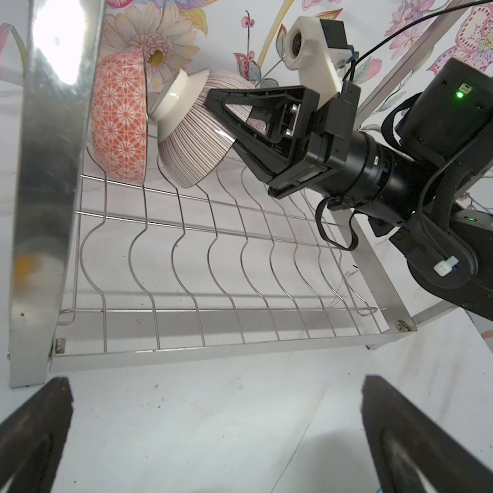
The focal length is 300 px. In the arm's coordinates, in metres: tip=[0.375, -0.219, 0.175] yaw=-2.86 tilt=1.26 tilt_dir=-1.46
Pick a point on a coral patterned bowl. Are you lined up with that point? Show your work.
Coral patterned bowl: pixel (118, 114)
Spot straight below the gripper: (107, 465)
Offset right in the picture ~ -0.062 m, after correcting for the viewing angle (in raw pixels, the point is right of the landing spot)
Offset up in the picture ~ 0.195 m
Picture right, in the arm's axes = (cos(yaw), sin(yaw)) = (cos(-2.86), sin(-2.86)) = (-0.961, -0.278)
Picture up, in the arm's axes = (-sin(yaw), cos(yaw)) = (0.278, -0.961)
Move = offset right * picture right + offset up * picture up = -0.062 * (-0.961, -0.278) + 0.195 * (0.278, -0.961) = (0.114, -0.170) m
Goal = tip + move = (0.375, -0.219) + (0.114, -0.170) = (0.489, -0.389) m
Distance to move = sqrt(0.114**2 + (-0.170)**2) = 0.205 m
Lined up (within 0.02 m)? 0.205 >= 0.02, so no
